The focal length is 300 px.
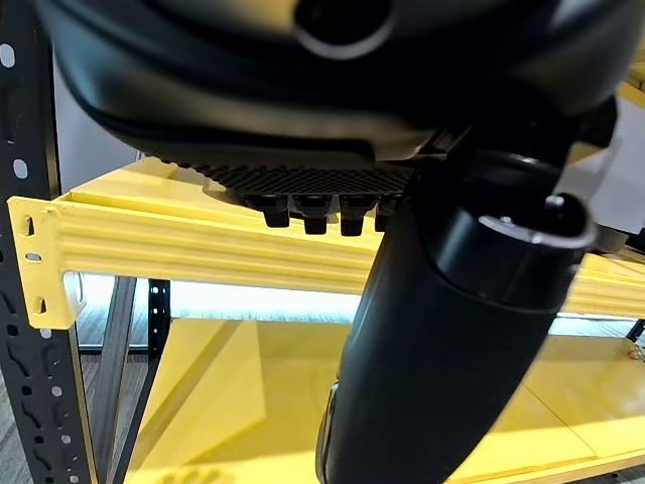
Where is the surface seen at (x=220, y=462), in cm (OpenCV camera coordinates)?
(-15.8, 27.7, 41.5)

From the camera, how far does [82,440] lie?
1.019 feet

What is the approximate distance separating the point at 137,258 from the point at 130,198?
0.042 metres

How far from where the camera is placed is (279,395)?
0.526 metres

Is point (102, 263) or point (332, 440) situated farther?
point (102, 263)

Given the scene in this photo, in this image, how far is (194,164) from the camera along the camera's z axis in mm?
66

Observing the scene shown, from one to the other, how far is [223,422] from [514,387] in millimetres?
500

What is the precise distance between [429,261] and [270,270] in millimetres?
191

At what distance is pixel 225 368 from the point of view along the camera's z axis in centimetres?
54.9

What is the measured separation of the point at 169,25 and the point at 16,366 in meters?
0.354

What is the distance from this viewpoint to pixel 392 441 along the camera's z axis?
2.96 inches

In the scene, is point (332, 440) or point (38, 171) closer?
point (332, 440)

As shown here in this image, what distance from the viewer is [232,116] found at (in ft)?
0.177

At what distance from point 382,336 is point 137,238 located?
0.207m

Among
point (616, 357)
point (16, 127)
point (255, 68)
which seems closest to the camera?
point (255, 68)

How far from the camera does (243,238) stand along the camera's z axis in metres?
0.223

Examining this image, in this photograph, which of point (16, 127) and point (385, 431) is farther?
point (16, 127)

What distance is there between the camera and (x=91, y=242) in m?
0.208

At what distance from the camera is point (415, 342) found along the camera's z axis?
0.066 m

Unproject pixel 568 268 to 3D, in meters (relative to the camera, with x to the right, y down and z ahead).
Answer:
(0.042, 0.002, 0.055)

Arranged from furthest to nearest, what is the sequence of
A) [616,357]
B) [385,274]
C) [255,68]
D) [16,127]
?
[616,357] → [16,127] → [385,274] → [255,68]

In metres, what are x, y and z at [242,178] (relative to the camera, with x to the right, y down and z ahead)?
(-0.025, -0.020, 0.081)

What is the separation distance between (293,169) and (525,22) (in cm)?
4.8
